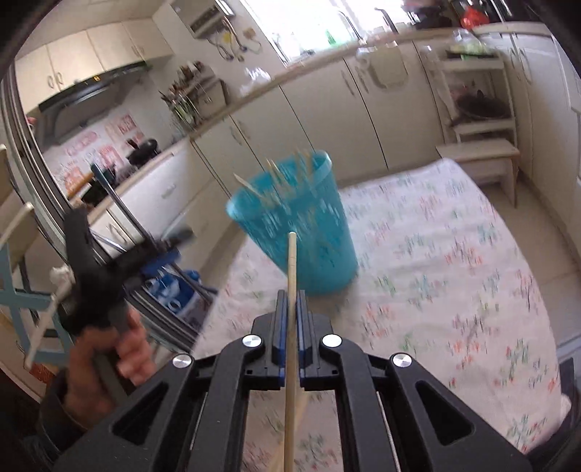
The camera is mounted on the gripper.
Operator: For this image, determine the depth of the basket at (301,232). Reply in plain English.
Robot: Maybe 231 mm.
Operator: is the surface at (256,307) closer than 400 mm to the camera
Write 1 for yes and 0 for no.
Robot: 1
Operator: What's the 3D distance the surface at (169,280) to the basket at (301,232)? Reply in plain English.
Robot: Somewhere around 776 mm.
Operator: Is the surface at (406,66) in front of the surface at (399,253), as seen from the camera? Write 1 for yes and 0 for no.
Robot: 0
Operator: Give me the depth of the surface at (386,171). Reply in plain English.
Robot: I'd say 1170 mm.
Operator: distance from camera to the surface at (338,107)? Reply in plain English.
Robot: 989 mm, roughly.
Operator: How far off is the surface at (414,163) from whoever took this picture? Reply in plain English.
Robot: 1071 mm from the camera.
